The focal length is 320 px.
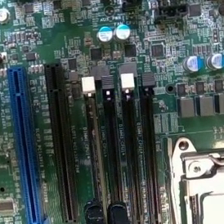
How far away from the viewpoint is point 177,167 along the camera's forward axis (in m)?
0.18

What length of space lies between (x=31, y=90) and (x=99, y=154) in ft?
0.17

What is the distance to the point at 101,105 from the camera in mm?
179

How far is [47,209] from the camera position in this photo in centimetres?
18.5

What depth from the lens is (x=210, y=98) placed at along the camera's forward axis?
17.9cm

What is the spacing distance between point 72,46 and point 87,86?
0.03m

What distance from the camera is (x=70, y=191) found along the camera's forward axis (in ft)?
0.58

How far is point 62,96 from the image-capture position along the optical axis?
6.87 inches

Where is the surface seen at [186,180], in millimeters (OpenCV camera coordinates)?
(41, 38, 181)

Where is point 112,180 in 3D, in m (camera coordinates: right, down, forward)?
(0.000, 0.039, 0.182)

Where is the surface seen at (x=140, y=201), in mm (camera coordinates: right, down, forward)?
(16, 51, 184)

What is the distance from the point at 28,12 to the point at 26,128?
0.210 ft

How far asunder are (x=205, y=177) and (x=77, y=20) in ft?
0.36

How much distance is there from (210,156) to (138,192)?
44 mm

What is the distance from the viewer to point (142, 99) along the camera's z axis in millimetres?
177

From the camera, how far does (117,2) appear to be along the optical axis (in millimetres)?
177

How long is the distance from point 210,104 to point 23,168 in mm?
108

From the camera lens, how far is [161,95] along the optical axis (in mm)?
182
